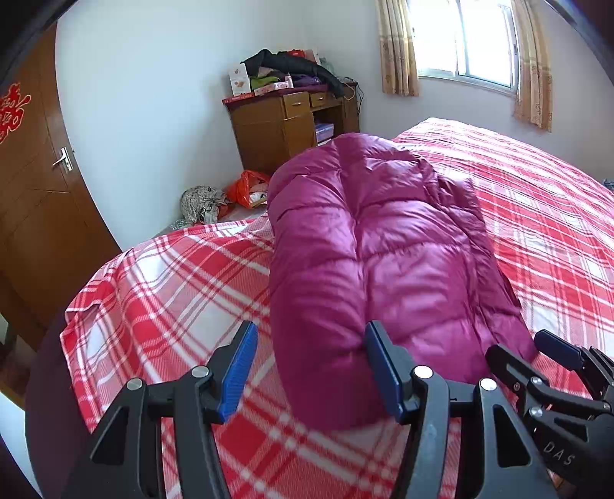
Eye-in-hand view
Operator: which is nearer, the surface at (339, 104) or the surface at (454, 322)
Robot: the surface at (454, 322)
Operator: Could you figure out which of the surface at (149, 242) and the surface at (410, 343) is farther away?
Robot: the surface at (149, 242)
Operator: Estimate the camera's range to the surface at (262, 86). In mm, please.
Robot: 1323 mm
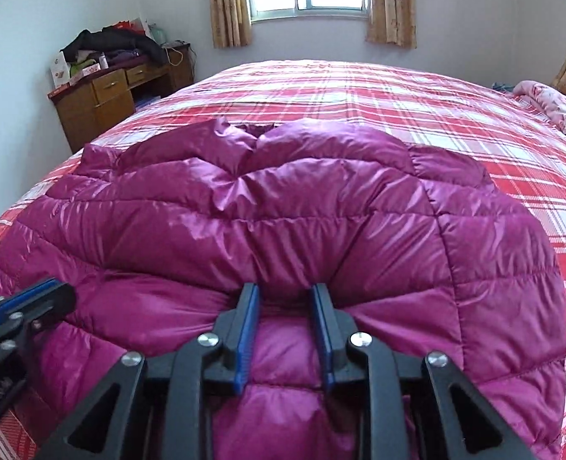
Operator: which is nearer, the surface at (356, 310) or the surface at (142, 367)
Robot: the surface at (142, 367)
Operator: Could you figure out which of the surface at (262, 16) and the surface at (218, 281) is farther away?
Robot: the surface at (262, 16)
Operator: Estimate the camera's range to the surface at (190, 283). In mm, please.
Robot: 133 mm
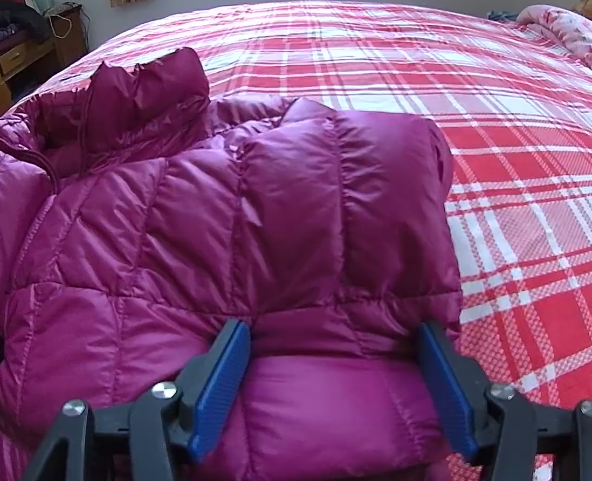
Operator: which is nearer, the surface at (345, 52) or the surface at (367, 177)
Robot: the surface at (367, 177)
Operator: Could you figure out which of the surface at (296, 309) and the surface at (112, 221) is farther away?
Robot: the surface at (112, 221)
Operator: Estimate the camera's range to the surface at (259, 395). In mm, please.
Robot: 99 mm
